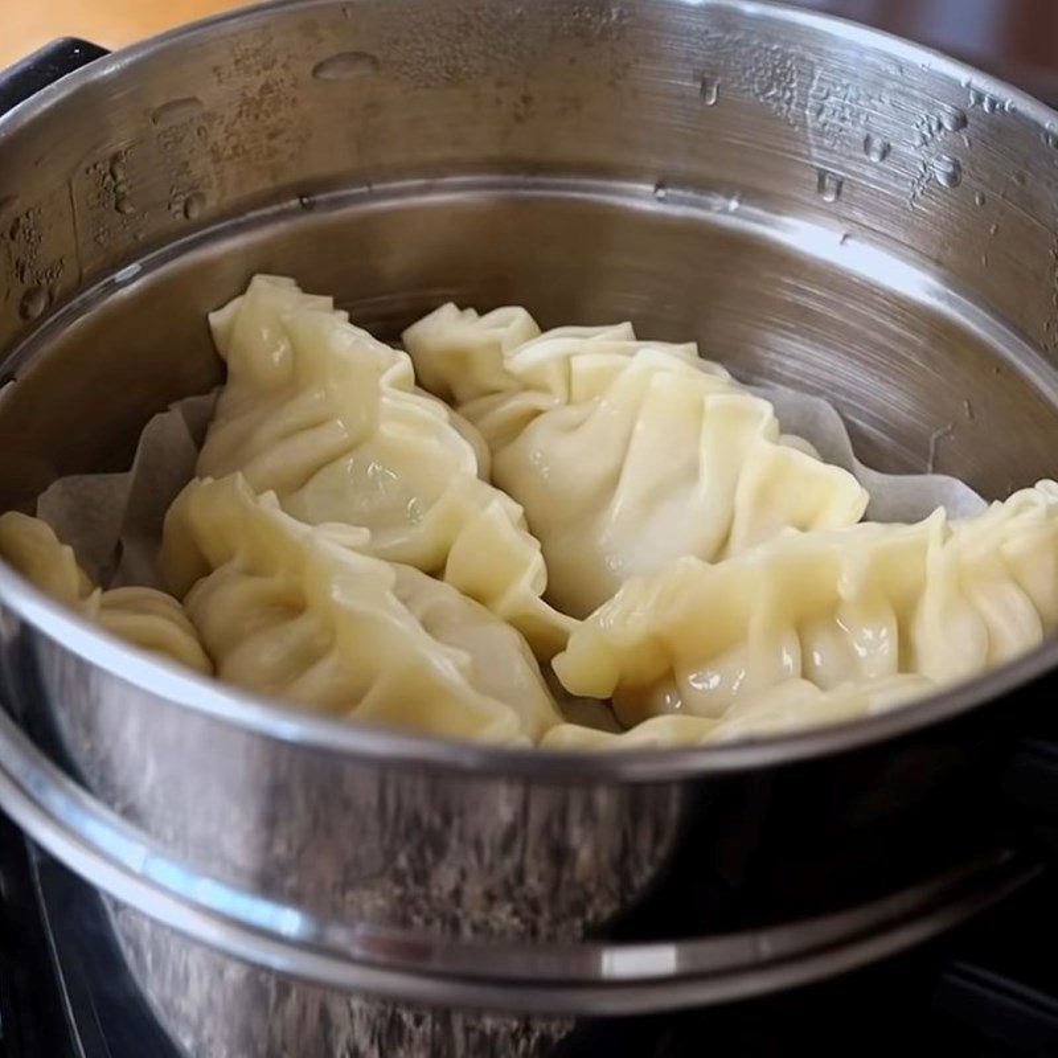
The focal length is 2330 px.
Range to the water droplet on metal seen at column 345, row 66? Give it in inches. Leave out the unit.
18.3

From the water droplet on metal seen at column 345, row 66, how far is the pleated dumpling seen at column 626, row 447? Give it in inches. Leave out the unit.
3.7

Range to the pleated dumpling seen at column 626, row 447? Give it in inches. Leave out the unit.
18.2

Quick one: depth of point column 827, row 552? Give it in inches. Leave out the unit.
16.6

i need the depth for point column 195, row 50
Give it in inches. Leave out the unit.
17.4

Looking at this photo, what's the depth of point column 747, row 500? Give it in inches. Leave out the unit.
17.8

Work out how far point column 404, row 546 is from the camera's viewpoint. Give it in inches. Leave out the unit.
17.4

